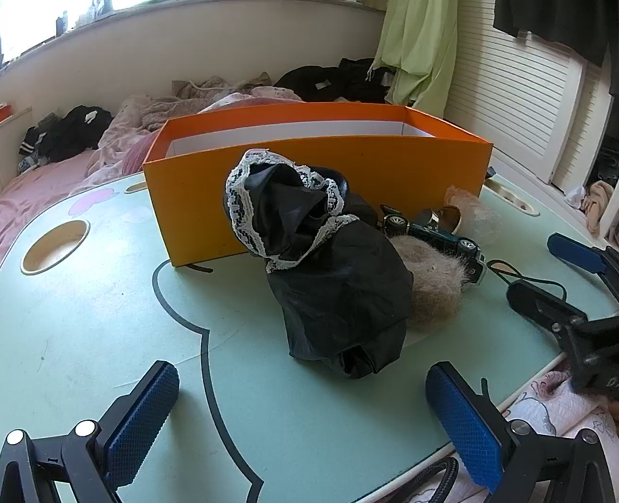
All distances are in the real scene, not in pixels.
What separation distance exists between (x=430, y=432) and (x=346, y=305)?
0.069m

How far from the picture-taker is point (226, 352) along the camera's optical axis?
12.6cm

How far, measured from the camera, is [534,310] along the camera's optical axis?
134mm

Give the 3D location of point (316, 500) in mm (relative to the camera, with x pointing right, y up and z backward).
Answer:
(3, -87, -76)

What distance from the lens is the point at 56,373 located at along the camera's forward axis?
0.334ft

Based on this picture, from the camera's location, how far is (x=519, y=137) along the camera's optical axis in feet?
2.345

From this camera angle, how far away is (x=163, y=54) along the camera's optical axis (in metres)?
0.944

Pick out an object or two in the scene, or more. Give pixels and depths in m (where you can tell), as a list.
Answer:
- orange box (398, 166): 0.165 m
- teal toy car (440, 237)

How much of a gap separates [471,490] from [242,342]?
0.390 feet

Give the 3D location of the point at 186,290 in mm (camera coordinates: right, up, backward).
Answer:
(-69, -21, -155)

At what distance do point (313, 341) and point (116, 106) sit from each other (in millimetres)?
1411

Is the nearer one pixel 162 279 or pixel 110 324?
pixel 110 324

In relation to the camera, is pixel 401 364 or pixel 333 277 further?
pixel 401 364

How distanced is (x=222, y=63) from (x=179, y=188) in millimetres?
1269

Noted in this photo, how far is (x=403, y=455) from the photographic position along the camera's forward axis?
0.293ft

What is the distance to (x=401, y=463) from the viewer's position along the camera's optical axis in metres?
0.087

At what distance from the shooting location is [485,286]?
0.166 m

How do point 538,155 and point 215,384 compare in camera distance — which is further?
point 538,155
